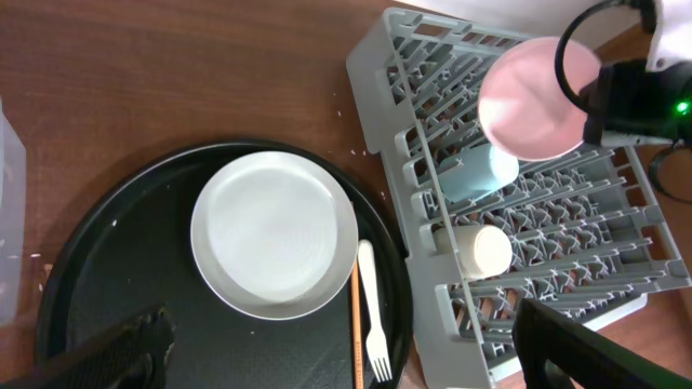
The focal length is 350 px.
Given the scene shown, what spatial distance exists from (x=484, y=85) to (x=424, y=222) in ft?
0.548

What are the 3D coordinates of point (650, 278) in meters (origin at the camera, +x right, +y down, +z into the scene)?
(0.526, 0.144, 0.601)

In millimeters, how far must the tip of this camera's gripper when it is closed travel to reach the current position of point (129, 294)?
313

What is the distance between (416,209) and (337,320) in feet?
0.526

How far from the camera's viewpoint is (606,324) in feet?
1.833

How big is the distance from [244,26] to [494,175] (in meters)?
0.386

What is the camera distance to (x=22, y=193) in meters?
0.310

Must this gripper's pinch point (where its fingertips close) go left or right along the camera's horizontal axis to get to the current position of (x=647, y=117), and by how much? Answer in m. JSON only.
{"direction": "right", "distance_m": 0.226}

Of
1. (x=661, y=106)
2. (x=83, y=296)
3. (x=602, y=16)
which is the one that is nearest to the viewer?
(x=661, y=106)

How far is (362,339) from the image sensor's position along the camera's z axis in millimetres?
407

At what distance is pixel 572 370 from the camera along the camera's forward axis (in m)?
0.073

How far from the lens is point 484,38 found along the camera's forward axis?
0.558 metres

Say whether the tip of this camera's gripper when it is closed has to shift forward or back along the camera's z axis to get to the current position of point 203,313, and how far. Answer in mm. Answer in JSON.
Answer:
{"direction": "forward", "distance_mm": 253}

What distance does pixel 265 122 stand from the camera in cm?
44.4

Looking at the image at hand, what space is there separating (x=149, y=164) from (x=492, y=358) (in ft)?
1.567

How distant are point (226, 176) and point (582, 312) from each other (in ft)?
1.863

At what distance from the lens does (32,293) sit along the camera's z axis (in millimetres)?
299

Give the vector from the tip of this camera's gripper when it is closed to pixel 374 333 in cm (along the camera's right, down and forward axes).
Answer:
(3.3, 12.8, 31.4)

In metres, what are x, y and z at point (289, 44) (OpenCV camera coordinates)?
(-0.082, -0.214, 0.498)

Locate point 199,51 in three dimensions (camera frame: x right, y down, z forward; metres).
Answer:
(-0.184, -0.180, 0.436)

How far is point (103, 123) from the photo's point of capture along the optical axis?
36.4 centimetres

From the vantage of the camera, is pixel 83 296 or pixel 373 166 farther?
pixel 373 166

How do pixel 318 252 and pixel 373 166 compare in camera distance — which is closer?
pixel 318 252

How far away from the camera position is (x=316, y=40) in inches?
20.53

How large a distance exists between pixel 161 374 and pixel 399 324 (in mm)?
373

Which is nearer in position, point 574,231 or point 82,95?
point 82,95

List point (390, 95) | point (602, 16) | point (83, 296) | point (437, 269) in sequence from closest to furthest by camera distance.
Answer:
point (83, 296), point (437, 269), point (390, 95), point (602, 16)
